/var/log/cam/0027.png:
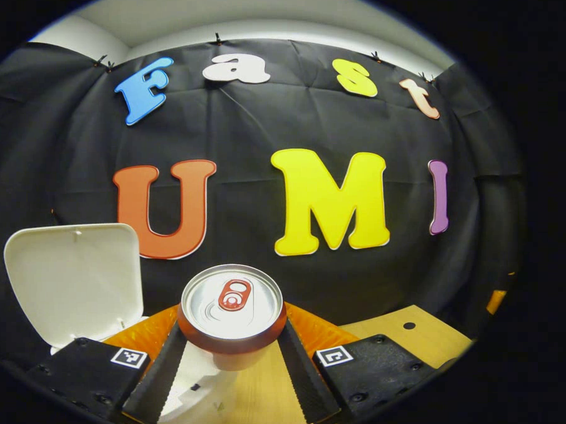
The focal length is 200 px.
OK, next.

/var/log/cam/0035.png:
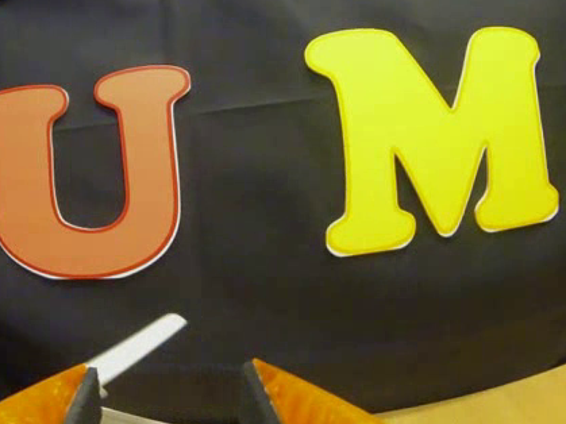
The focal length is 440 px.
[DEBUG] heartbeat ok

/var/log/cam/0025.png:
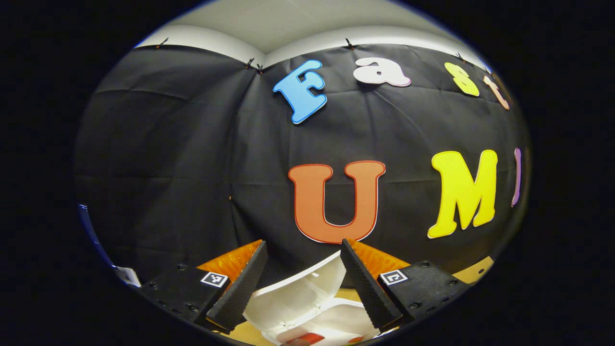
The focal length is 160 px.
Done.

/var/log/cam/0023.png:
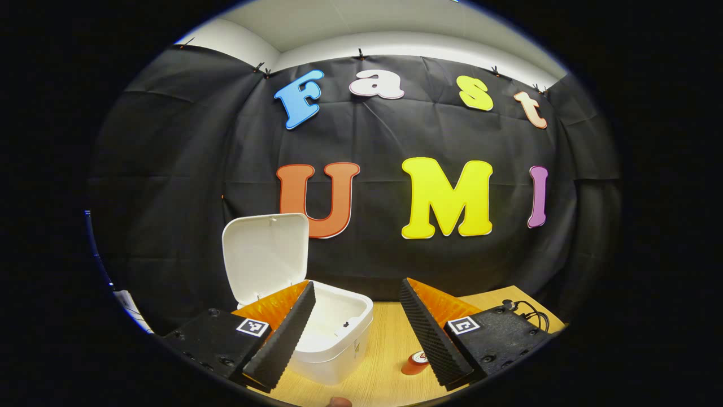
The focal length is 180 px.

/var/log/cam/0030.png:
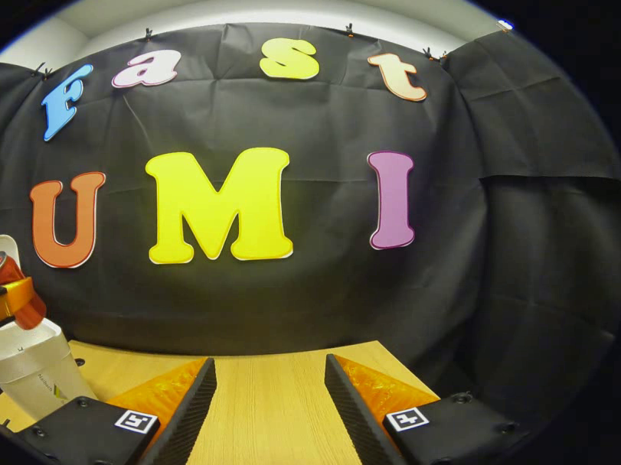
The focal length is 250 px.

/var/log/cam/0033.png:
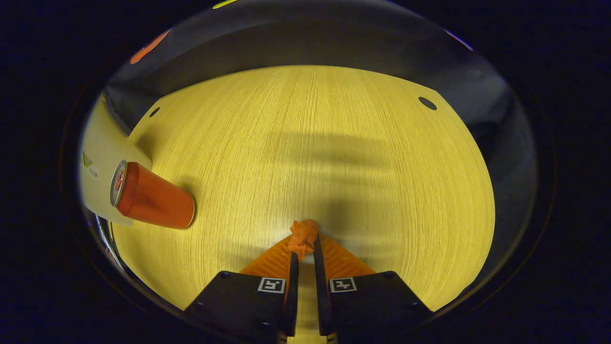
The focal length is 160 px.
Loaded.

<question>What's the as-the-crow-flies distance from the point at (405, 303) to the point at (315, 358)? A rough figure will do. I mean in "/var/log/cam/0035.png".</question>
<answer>5 inches</answer>
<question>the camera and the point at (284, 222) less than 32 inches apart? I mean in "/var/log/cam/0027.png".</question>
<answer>yes</answer>
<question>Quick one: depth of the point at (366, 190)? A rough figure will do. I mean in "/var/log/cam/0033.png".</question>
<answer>7 inches</answer>
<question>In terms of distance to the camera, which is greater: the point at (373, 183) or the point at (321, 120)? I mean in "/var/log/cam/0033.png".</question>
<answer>the point at (321, 120)</answer>
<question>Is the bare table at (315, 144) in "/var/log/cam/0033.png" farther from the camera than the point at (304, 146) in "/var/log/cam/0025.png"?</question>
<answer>no</answer>
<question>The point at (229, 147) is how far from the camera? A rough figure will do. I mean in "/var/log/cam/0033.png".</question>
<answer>8 inches</answer>
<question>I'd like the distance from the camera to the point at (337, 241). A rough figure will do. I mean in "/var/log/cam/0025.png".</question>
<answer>16 inches</answer>
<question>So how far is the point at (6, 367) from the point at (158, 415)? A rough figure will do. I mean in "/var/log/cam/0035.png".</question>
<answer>9 inches</answer>
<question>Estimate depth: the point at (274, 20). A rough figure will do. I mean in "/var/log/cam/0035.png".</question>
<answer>19 inches</answer>
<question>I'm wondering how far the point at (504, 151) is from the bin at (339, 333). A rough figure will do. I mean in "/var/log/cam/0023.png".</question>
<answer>32 inches</answer>
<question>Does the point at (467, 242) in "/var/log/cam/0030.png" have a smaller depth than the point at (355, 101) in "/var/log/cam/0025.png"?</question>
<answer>no</answer>
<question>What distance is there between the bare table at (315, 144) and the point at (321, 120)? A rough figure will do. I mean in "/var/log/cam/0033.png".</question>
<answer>2 inches</answer>
